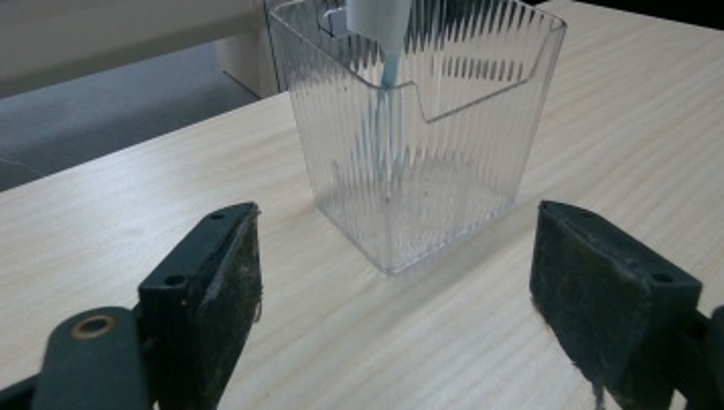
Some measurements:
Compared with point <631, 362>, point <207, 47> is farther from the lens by two hundred seventeen centimetres.
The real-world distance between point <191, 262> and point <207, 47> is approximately two hundred forty-three centimetres.
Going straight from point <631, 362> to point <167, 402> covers seven centimetres.
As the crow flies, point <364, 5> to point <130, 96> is two hundred ten centimetres.
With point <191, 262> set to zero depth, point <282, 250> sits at seventeen centimetres.
